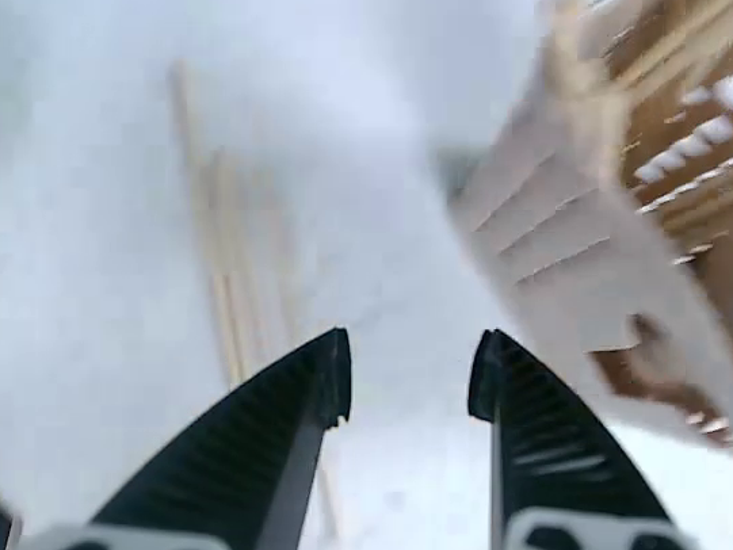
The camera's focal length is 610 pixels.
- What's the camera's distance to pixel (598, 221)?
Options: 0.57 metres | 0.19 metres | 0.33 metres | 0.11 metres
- 0.19 metres
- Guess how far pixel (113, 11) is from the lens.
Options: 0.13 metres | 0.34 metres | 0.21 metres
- 0.34 metres
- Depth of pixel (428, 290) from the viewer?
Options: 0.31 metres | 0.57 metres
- 0.31 metres
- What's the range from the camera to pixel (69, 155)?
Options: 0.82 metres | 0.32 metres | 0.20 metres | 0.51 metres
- 0.32 metres
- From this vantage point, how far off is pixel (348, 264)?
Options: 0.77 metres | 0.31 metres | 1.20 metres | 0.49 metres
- 0.31 metres
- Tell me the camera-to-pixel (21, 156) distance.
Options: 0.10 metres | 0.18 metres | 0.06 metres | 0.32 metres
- 0.32 metres
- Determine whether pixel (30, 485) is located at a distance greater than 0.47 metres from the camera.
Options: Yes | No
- No
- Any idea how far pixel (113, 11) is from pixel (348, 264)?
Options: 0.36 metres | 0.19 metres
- 0.19 metres
